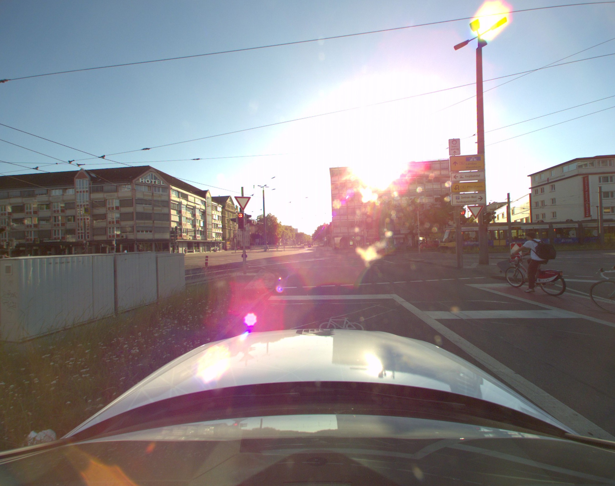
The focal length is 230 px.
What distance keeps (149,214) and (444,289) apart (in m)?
60.0

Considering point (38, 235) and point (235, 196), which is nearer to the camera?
point (235, 196)

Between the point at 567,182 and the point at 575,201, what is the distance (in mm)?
4199

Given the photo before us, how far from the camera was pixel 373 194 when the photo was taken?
5427cm

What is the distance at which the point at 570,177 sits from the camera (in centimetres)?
4443

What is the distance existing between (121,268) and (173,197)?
198 ft

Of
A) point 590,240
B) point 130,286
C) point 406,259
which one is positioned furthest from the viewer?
point 590,240

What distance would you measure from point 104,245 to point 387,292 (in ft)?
210

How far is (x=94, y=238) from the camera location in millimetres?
50694

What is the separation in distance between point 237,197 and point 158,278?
7397mm

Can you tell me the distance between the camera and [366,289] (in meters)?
7.49

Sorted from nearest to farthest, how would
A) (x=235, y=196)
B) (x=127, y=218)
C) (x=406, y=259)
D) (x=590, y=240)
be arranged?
(x=235, y=196) < (x=406, y=259) < (x=590, y=240) < (x=127, y=218)

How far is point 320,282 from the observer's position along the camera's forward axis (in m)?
8.99

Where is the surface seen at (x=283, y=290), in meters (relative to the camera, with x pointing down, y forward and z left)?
(1.58, 7.57, 0.92)

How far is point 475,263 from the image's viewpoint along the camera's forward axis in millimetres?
14578

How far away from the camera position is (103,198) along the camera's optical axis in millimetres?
50233

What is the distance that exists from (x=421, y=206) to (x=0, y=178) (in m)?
105

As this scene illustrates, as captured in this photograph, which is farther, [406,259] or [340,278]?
[406,259]

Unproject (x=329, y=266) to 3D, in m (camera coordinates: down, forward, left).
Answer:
(1.60, 14.94, -1.17)

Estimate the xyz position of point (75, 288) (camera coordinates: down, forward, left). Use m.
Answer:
(0.71, 3.56, 3.65)

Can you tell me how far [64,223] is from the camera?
51.6 m

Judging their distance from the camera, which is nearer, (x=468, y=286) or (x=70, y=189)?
(x=468, y=286)

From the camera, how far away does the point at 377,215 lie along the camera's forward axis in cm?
4850
